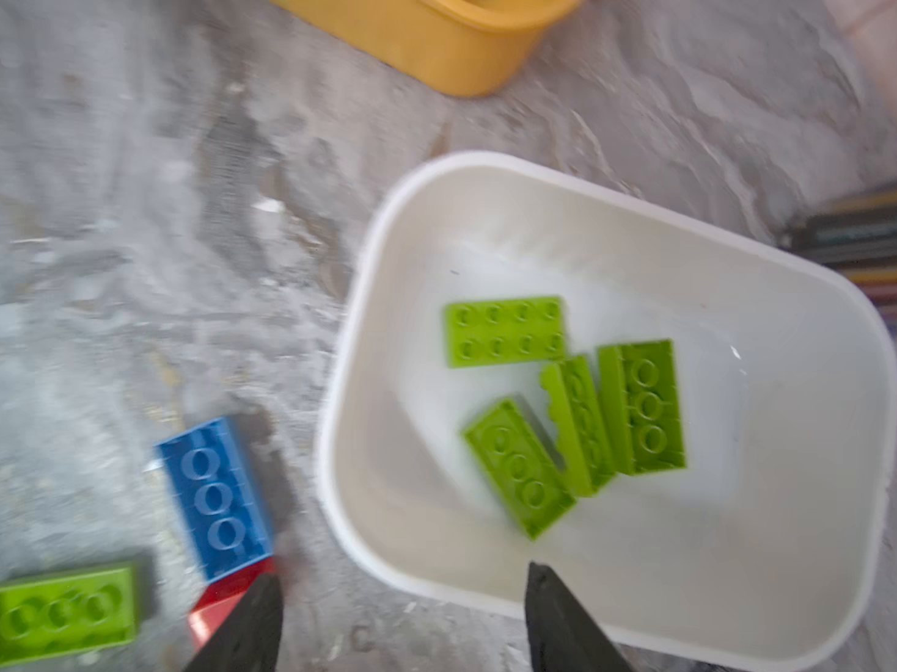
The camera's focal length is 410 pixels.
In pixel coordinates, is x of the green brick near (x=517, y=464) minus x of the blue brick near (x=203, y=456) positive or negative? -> positive
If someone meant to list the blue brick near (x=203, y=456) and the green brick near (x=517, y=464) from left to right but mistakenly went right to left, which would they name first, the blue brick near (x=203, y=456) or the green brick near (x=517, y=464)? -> the green brick
